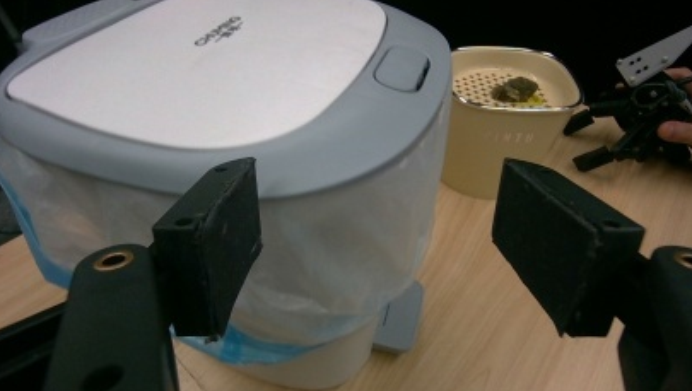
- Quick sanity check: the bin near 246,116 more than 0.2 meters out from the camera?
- no
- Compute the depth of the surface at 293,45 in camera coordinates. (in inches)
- roughly 7.3 inches
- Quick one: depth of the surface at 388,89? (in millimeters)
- roughly 156 millimeters
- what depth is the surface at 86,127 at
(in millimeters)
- roughly 141 millimeters
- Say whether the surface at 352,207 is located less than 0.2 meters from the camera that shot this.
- yes
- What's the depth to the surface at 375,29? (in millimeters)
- roughly 196 millimeters
